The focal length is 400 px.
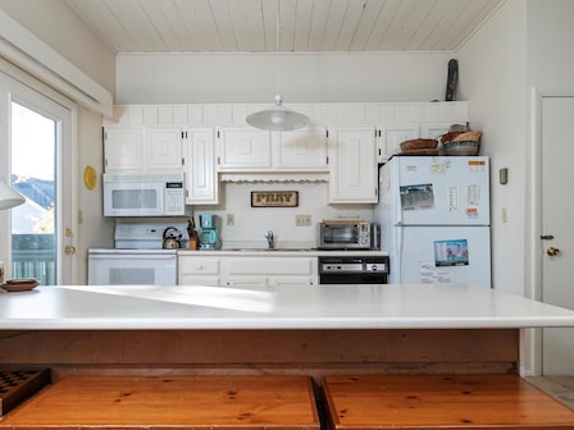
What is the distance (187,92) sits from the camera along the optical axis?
399 centimetres

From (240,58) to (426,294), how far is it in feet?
10.7

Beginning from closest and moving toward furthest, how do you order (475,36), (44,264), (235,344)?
(235,344)
(44,264)
(475,36)

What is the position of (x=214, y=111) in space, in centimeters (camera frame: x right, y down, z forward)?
(-68, -96, 371)

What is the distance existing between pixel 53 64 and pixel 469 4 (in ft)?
10.2

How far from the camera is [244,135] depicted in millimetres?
3693

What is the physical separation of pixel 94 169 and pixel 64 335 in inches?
97.7

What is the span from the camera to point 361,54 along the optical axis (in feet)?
13.3

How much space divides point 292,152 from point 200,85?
1.21 metres

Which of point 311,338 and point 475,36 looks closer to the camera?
point 311,338

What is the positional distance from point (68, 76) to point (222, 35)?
1.42 m

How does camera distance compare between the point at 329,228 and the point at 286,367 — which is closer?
the point at 286,367

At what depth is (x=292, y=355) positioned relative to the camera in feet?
4.64

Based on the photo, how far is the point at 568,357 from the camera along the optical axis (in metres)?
2.83

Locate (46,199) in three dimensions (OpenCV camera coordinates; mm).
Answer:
(-1753, -115, 2833)

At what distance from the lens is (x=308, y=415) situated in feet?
3.55

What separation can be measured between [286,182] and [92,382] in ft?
9.66

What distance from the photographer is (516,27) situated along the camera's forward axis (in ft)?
9.83

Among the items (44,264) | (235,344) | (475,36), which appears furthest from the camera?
(475,36)

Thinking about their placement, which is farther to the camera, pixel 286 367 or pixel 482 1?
pixel 482 1

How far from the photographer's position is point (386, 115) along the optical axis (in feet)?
12.4

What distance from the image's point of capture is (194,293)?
1.47 meters

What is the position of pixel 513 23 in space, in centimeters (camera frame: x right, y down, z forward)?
(169, -143, 304)
